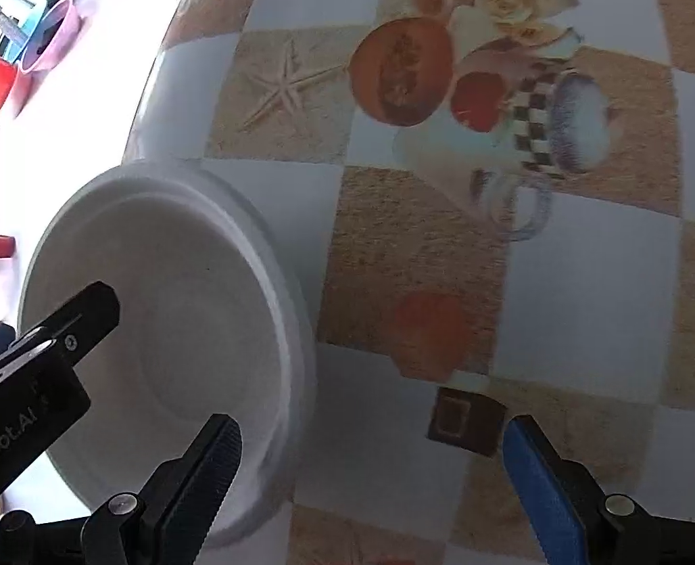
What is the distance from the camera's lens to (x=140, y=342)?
0.160m

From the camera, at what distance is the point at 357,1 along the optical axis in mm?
151

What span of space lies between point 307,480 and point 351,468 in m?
0.018

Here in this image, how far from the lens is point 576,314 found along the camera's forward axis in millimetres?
116

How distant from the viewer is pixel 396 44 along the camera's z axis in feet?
0.471

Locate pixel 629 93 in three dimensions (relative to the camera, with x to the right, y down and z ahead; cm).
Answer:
(9.9, -7.0, 11.4)

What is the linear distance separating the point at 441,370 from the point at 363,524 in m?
0.062

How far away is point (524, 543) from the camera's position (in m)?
0.112

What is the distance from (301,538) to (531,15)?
220mm

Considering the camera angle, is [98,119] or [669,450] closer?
[669,450]

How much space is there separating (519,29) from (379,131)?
0.069 meters

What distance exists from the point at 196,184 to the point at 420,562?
14.4 cm

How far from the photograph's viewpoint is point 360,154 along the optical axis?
0.473ft

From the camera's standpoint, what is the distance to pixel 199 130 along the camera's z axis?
16.8cm

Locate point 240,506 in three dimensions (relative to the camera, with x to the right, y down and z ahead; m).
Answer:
(-0.031, 0.063, 0.104)

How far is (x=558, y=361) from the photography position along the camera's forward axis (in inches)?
4.59

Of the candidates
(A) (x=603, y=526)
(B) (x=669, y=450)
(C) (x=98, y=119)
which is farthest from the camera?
(C) (x=98, y=119)

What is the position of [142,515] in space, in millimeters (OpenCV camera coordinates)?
(-41, 45, 67)

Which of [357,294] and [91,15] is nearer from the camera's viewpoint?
[357,294]

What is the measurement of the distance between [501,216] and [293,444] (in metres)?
0.092

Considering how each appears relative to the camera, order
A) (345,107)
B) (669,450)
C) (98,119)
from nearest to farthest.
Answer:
(669,450) < (345,107) < (98,119)

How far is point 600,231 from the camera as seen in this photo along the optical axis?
116 millimetres
